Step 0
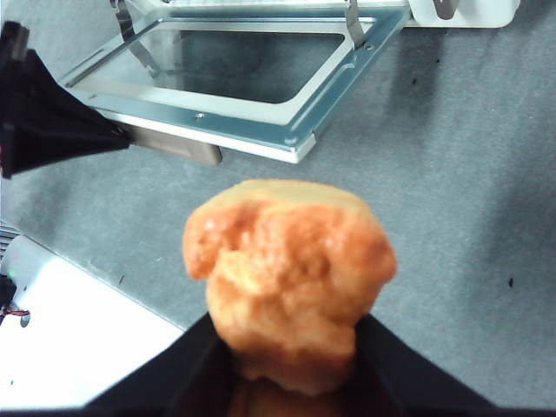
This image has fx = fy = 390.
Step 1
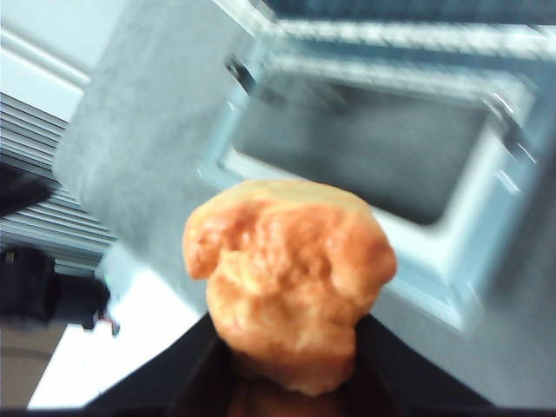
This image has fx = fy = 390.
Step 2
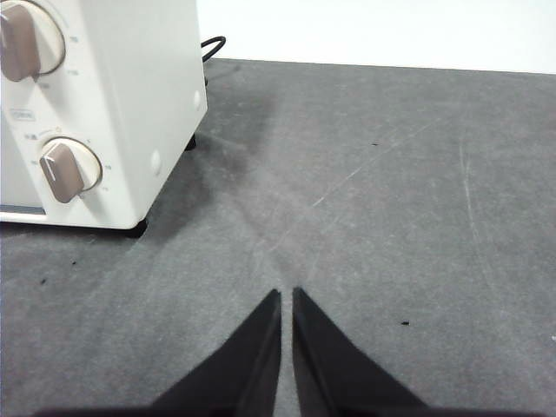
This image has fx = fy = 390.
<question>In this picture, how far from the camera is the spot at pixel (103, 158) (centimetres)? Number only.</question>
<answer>23.9</answer>
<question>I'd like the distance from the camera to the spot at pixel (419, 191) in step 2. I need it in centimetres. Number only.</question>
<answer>36.6</answer>
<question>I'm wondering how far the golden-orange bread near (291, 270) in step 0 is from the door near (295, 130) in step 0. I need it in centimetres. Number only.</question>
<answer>14.4</answer>
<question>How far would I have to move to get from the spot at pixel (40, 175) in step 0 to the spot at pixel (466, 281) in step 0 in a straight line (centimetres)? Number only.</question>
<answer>53.2</answer>
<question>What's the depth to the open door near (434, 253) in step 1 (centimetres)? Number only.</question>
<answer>27.8</answer>
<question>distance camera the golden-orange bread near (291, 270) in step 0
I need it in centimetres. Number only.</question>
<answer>8.0</answer>
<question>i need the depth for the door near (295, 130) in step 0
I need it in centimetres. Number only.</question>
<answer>21.3</answer>
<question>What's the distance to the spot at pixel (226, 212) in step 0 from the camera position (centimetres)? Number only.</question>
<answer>8.6</answer>
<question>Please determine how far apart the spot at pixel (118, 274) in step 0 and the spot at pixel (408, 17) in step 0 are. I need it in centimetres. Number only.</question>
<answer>35.9</answer>
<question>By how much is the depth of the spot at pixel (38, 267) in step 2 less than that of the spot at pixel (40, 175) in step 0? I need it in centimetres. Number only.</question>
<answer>25.0</answer>
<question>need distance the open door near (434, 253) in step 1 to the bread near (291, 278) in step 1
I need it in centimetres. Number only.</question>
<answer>22.3</answer>
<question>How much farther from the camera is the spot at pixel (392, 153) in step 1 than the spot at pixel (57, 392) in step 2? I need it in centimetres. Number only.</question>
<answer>11.9</answer>
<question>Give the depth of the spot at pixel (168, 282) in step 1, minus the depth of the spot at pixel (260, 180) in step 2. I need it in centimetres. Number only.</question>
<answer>7.8</answer>
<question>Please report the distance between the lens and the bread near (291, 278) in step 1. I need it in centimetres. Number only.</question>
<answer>8.2</answer>
